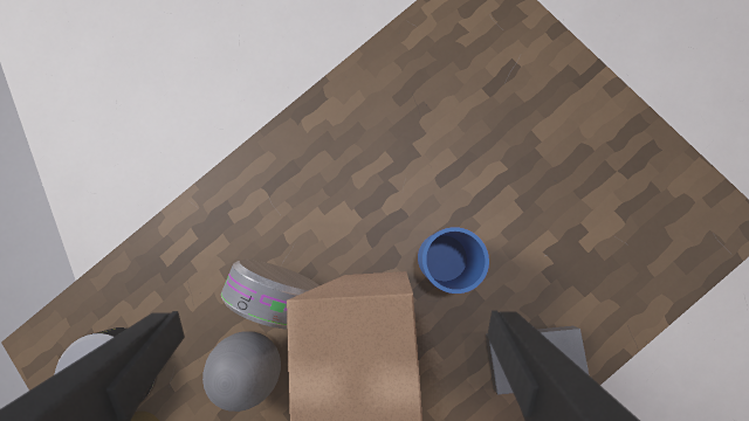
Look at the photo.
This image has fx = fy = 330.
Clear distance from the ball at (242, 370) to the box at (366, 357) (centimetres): 6
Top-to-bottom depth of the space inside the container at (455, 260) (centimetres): 7
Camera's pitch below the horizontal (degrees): 82
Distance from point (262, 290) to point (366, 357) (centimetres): 13
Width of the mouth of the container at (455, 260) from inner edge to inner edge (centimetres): 5
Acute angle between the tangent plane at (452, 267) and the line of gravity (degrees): 90
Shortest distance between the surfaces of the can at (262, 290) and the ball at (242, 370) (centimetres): 3
